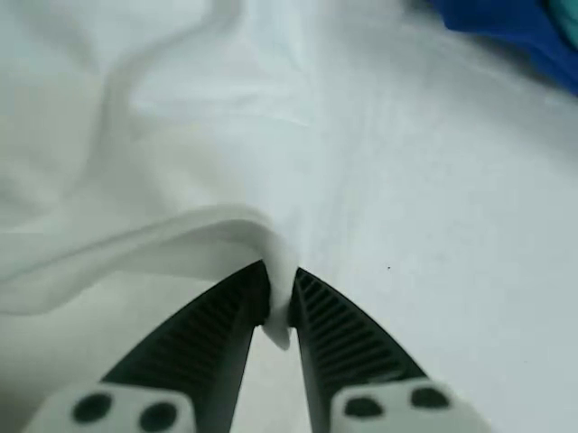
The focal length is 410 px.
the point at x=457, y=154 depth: 17.3cm
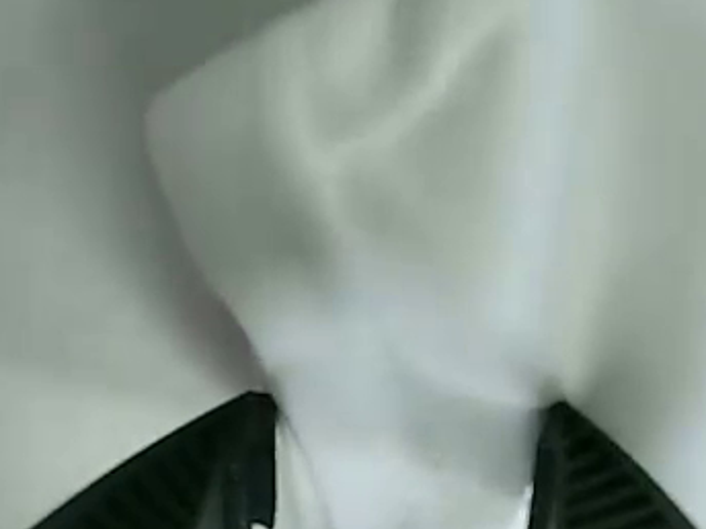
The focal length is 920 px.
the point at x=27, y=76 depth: 9.5cm
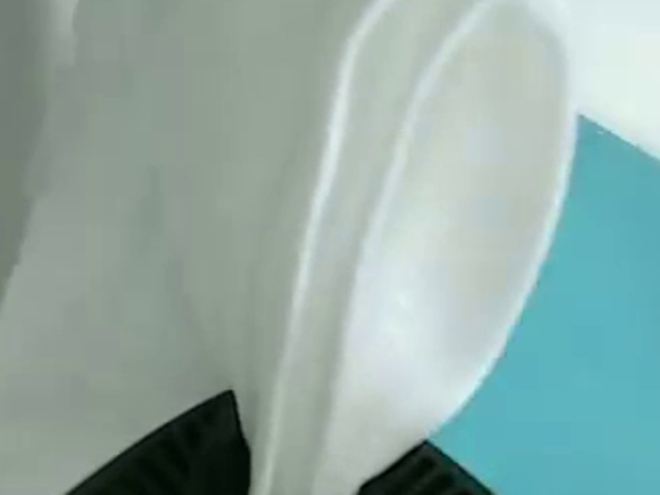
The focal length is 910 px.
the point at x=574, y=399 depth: 28.8cm
